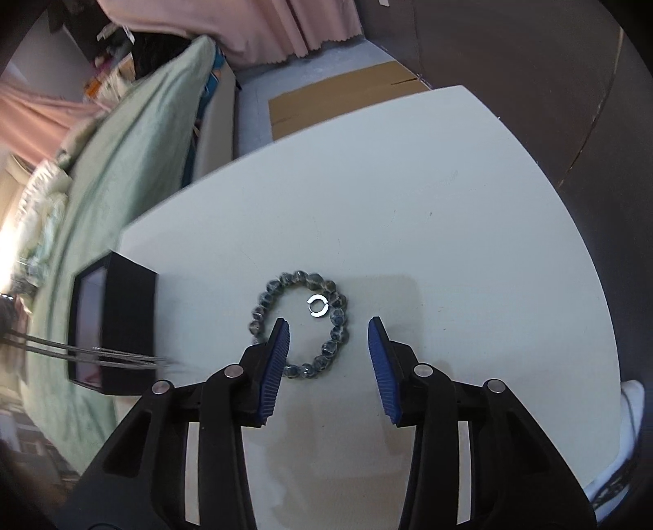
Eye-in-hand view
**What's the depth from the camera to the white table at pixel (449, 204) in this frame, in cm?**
Estimated at 14.9cm.

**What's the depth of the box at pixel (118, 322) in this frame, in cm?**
Estimated at 14.4cm.

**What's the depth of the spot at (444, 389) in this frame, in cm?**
Estimated at 6.6cm.

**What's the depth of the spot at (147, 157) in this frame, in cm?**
Estimated at 36.1cm.

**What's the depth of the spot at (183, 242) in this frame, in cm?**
Estimated at 20.8cm.

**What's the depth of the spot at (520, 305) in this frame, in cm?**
Estimated at 11.4cm.

